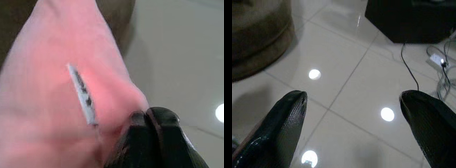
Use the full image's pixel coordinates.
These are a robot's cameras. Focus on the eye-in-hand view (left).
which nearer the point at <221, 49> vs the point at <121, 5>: The point at <121, 5>.
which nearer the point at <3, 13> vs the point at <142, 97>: The point at <142, 97>.
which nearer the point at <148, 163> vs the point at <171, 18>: The point at <148, 163>.
